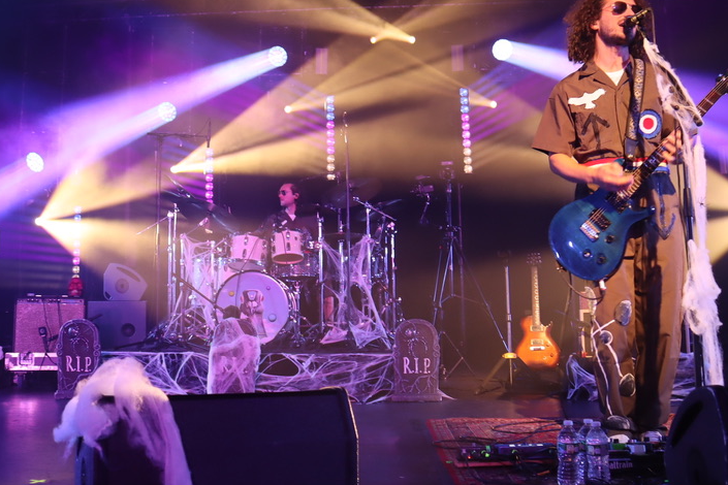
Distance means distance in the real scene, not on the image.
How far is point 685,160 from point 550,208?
698 cm

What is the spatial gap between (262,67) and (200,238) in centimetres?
385

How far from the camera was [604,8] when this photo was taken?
359 centimetres

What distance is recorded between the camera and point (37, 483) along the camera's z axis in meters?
2.91

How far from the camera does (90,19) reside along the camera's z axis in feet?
33.8

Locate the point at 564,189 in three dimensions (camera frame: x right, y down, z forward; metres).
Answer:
(2.84, -0.77, 10.11)

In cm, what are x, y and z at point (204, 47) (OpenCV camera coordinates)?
(-260, -317, 1093)

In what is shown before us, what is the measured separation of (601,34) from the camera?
363 centimetres

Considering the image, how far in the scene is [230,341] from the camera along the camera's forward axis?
5.91m

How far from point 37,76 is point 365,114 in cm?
519

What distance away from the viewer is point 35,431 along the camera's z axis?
13.8 feet

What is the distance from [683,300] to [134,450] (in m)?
2.55

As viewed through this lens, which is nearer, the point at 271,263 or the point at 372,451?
the point at 372,451

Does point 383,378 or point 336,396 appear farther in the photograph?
point 383,378

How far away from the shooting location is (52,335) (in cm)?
678

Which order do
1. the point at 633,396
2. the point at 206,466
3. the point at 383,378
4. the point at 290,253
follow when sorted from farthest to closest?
1. the point at 290,253
2. the point at 383,378
3. the point at 633,396
4. the point at 206,466

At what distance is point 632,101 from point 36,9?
9.48m

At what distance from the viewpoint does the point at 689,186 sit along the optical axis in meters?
3.18

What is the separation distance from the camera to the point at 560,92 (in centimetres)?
359

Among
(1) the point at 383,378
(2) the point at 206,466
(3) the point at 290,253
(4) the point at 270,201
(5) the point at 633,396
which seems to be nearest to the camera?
(2) the point at 206,466

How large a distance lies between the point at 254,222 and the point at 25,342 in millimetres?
4347

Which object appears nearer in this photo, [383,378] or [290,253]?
[383,378]

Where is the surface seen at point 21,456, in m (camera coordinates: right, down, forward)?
(-1.80, 1.13, 3.46)
